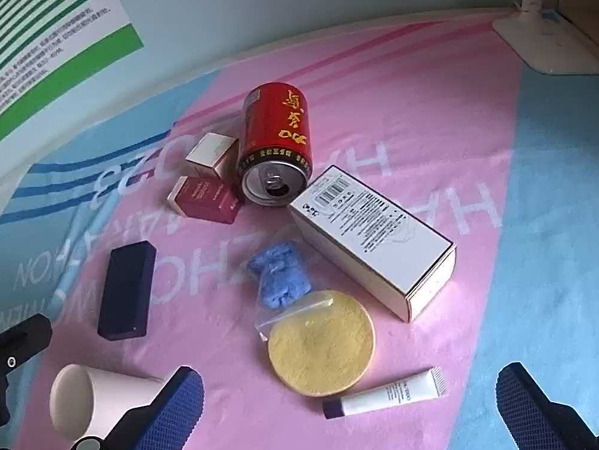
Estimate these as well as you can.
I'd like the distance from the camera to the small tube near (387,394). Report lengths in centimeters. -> Its depth is about 22 centimeters.
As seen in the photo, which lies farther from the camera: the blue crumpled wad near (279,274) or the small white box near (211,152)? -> Looks like the small white box.
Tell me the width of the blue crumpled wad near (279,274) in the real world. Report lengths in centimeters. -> It measures about 4 centimeters.
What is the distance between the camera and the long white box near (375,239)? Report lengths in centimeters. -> That's 23 centimeters.
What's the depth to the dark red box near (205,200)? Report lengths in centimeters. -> Somewhere near 30 centimeters.
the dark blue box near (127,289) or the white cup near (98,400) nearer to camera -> It's the white cup.
